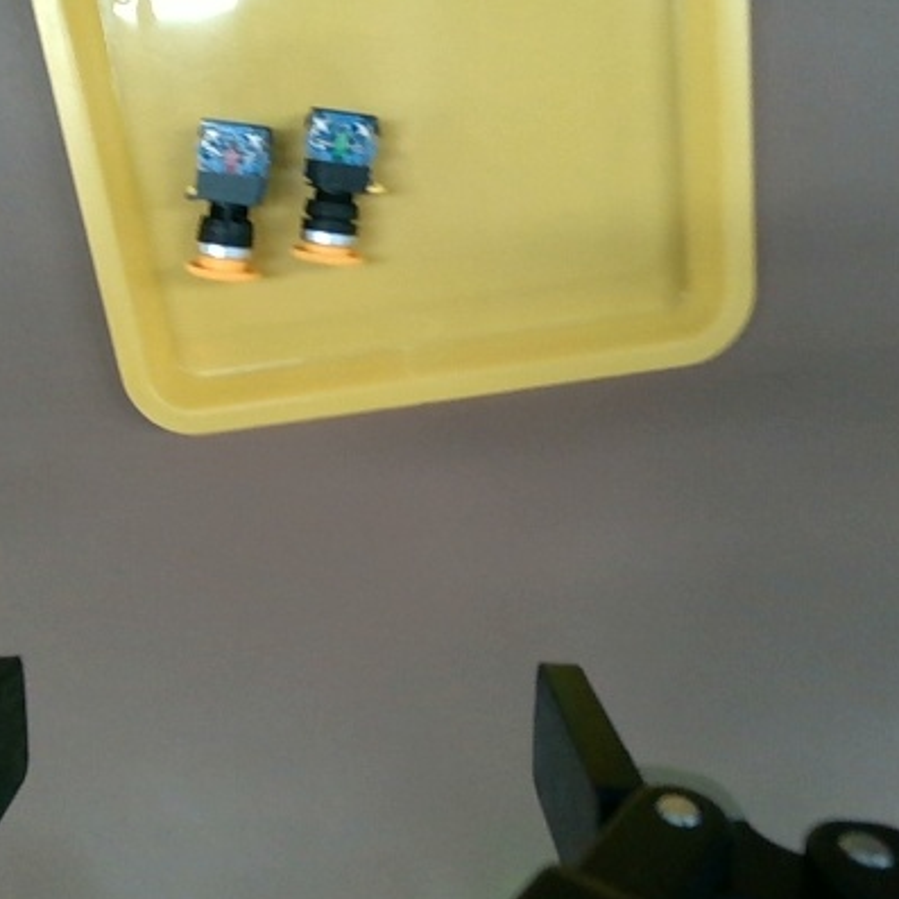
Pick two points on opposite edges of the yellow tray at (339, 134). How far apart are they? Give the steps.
Real size ≈ 33.3 cm
Edges: (75, 174), (749, 73)
Apparent size = √((749 − 75)² + (174 − 73)²) = 682 px
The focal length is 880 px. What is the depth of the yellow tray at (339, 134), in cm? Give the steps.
Distance = focal length × real size ÷ apparent size = 880 × 33.3 ÷ 682 = 43.0 cm
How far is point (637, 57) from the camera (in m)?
0.44
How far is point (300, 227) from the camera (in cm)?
47.0
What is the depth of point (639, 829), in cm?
10.3
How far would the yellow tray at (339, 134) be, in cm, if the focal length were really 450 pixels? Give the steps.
Distance = focal length × real size ÷ apparent size = 450 × 33.3 ÷ 682 = 22.0 cm
